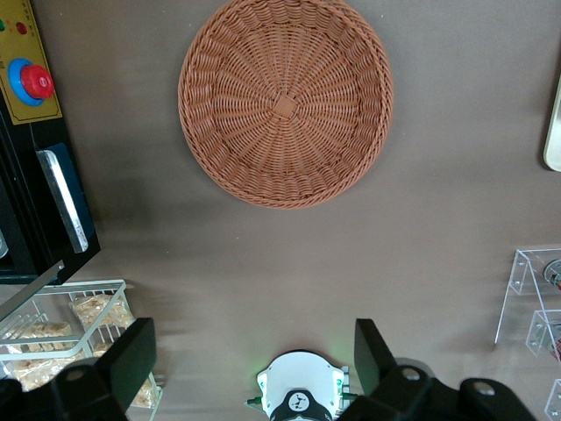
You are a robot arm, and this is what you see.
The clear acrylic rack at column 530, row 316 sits 66 centimetres from the camera.
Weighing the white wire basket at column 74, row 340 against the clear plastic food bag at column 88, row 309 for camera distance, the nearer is the white wire basket.
